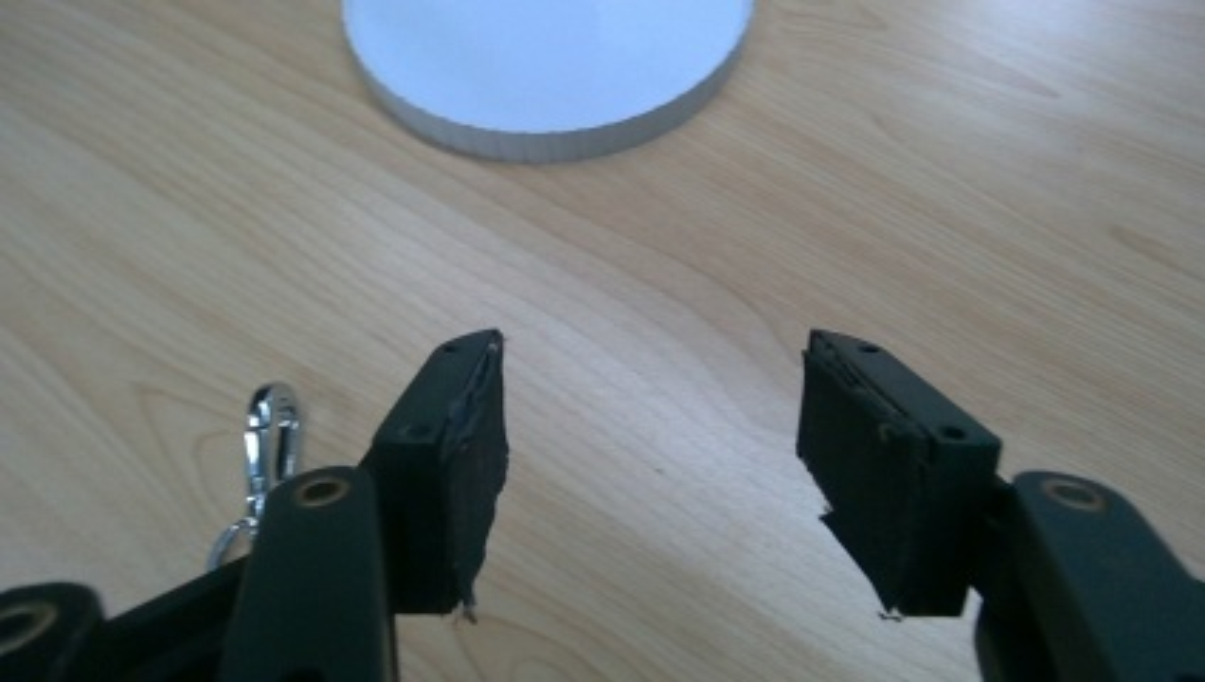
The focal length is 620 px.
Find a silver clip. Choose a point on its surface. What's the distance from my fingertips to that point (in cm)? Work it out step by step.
Where the fingertips would meet: pixel (649, 388), depth ≈ 11.2 cm
Silver clip: pixel (274, 416), depth ≈ 17.6 cm
Ahead = object depth − fingertip depth = 17.6 − 11.2 = 6.4 cm
Right of the fingertips ≈ -10.2 cm
Down from the fingertips ≈ 1.3 cm
Straight-line distance = √(ahead² + right² + down²) = √(6.4² + (-10.2)² + 1.3²) = 12.1 cm
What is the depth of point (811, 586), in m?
0.171
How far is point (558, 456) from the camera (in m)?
0.186
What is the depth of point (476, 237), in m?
0.218
